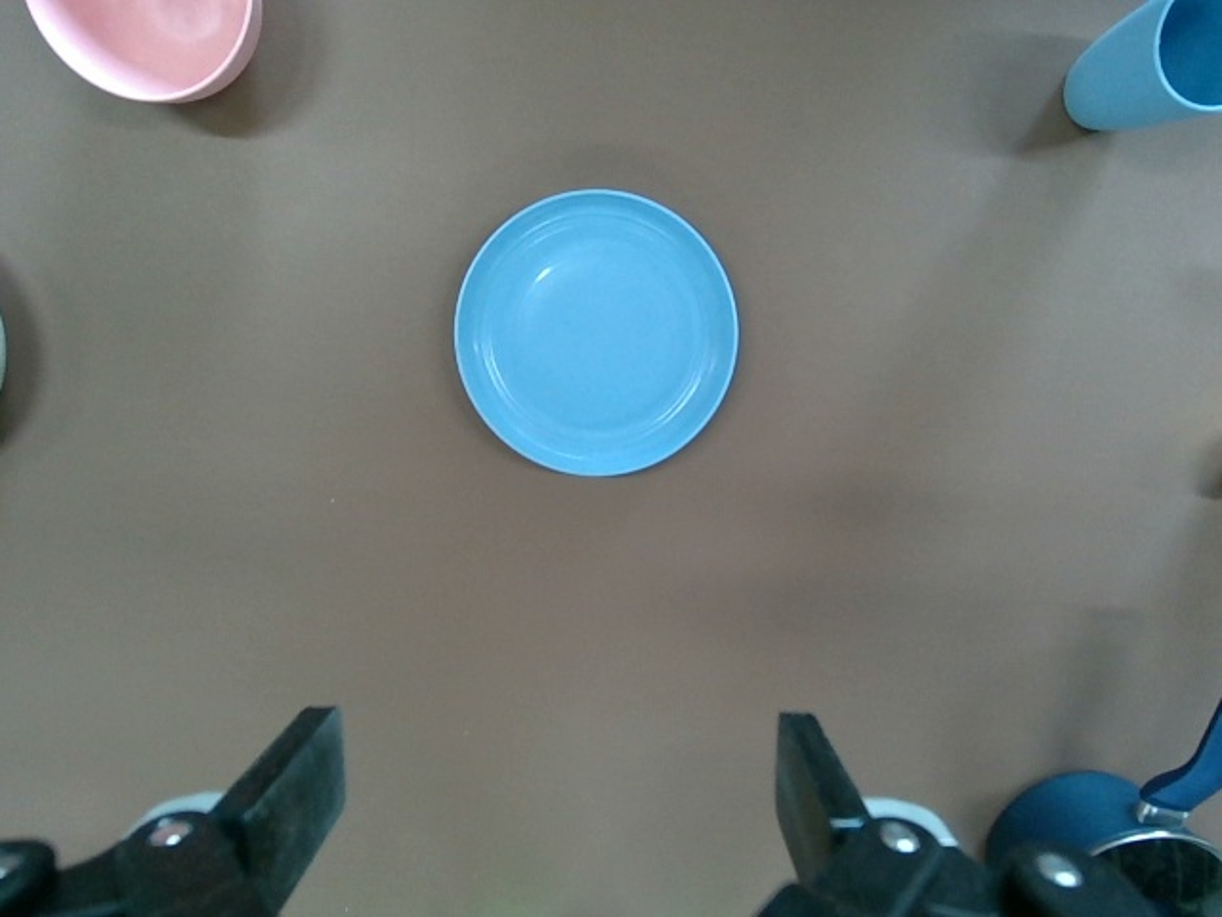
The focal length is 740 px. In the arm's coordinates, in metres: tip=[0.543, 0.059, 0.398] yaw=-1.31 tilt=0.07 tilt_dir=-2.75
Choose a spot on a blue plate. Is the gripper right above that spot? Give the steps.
Blue plate: at (596, 323)
Spot straight below the gripper: (590, 444)
Error right in the picture ≈ 0.006 m
Error up in the picture ≈ 0.087 m
Picture right, in the arm's axes = (cos(yaw), sin(yaw)) = (cos(-1.31), sin(-1.31)) = (0.258, -0.966)
Picture up, in the arm's axes = (-sin(yaw), cos(yaw)) = (0.966, 0.258)
Move = error right * picture right + error up * picture up = 0.006 * (0.258, -0.966) + 0.087 * (0.966, 0.258) = (0.086, 0.017) m
New position = tip + move = (0.543, 0.059) + (0.086, 0.017) = (0.629, 0.076) m
Distance to move = sqrt(0.086^2 + 0.017^2) = 0.088 m
Lined up (within 0.02 m)? 0.088 >= 0.02, so no
